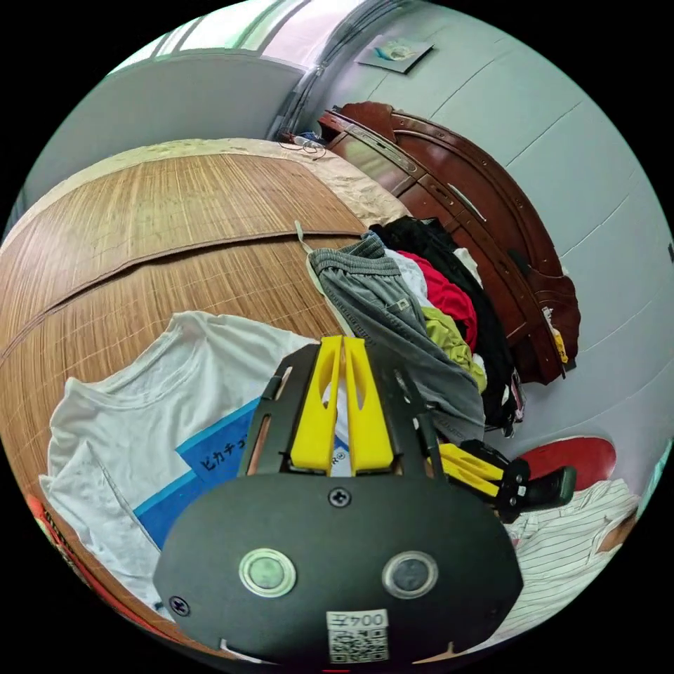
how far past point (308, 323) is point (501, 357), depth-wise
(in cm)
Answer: 24.9 cm
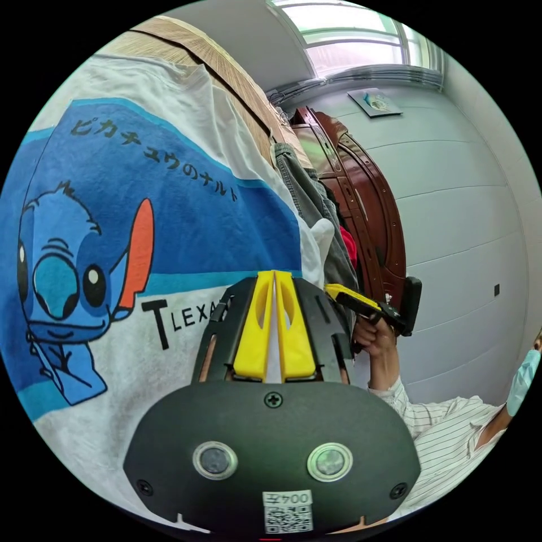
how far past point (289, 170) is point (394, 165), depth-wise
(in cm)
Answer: 91.1 cm
